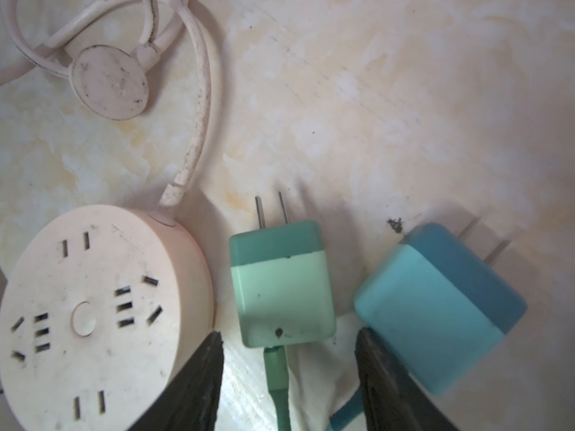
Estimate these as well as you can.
the green plug at 282,291 depth (from camera): 10.0 cm
the table at 401,111 z distance from camera: 12.3 cm
the blue plug at 436,310 depth value: 8.9 cm
deeper of point 286,111 and the socket at 103,317: point 286,111
point 222,243 distance to camera: 13.4 cm
point 264,170 depth estimate: 13.5 cm
